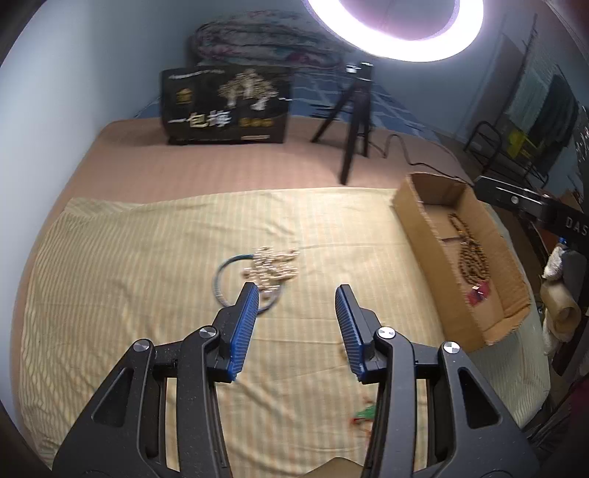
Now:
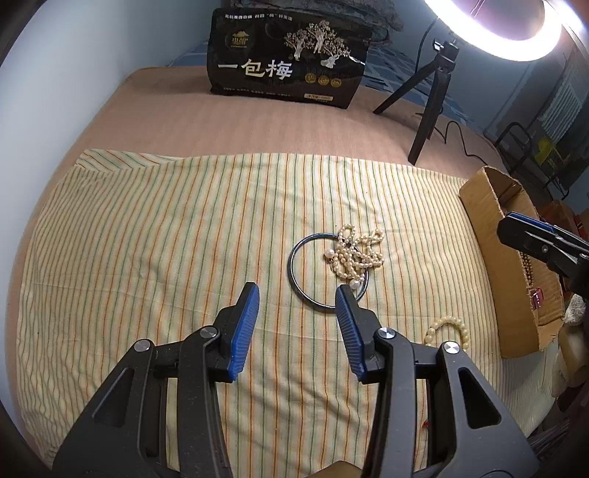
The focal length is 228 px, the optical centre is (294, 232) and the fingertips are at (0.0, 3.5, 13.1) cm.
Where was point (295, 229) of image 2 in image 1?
[221, 254]
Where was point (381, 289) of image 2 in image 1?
[294, 296]
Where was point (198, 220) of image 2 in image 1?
[153, 251]
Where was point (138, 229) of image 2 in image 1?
[112, 260]
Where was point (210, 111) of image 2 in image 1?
[166, 162]
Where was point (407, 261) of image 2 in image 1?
[322, 271]
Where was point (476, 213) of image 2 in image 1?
[406, 219]
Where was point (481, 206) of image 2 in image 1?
[408, 212]
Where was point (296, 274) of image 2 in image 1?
[220, 287]
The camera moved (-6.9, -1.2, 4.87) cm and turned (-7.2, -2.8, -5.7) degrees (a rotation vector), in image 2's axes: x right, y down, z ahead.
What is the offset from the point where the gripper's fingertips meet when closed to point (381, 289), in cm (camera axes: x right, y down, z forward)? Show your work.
Same point in image 1: (294, 296)
Lens distortion: too large to triangulate
Estimated depth ~ 17.9 cm
Right of the camera ~ 7.3 cm
Down from the camera ~ 4.8 cm
Offset = (right, down, depth) - fingertips = (7.3, 4.8, 17.9) - (0.0, 3.5, 13.1) = (7.3, 1.3, 4.8) cm
Would closing now pinch that exact spot? no
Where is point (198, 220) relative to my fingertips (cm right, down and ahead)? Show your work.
Same point in image 1: (153, 251)
Lens distortion: too large to triangulate
Estimated depth ~ 18.0 cm
Right of the camera ~ -8.1 cm
Down from the camera ~ -1.0 cm
Offset = (right, down, depth) - fingertips = (-8.1, -1.0, 18.0) - (0.0, 3.5, 13.1) = (-8.1, -4.5, 4.9) cm
Would closing now pinch that exact spot? no
